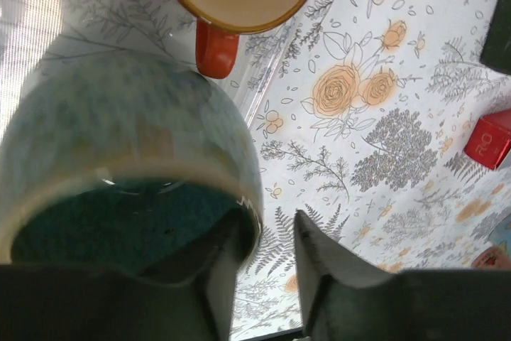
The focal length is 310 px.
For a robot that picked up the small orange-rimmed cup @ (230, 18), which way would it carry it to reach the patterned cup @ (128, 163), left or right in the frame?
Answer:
left
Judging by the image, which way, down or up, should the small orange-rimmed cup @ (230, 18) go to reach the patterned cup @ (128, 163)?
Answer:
down
